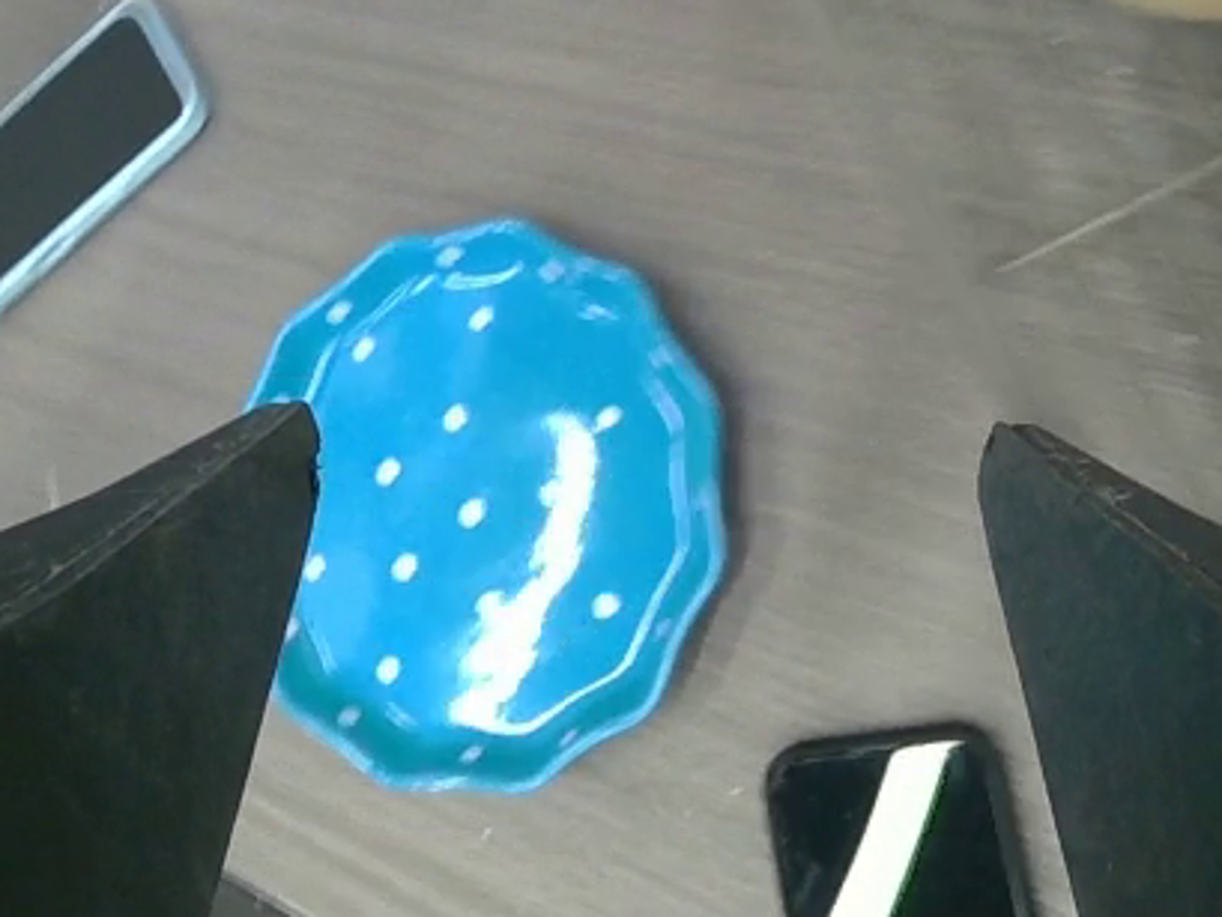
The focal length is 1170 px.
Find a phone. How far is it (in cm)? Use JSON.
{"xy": [118, 106], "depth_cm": 50.7}
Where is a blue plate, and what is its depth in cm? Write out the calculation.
Pixel: (518, 545)
Opposite edges: (470, 227), (517, 789)
Size in the image = sqrt((517 - 470)^2 + (789 - 227)^2) = 564 px
Real size: about 19.3 cm
Distance = focal length * real size / size in the image = 1170 * 19.3 / 564 = 40.0 cm
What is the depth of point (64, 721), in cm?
8.9
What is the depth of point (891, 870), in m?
0.35
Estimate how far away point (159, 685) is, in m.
0.11
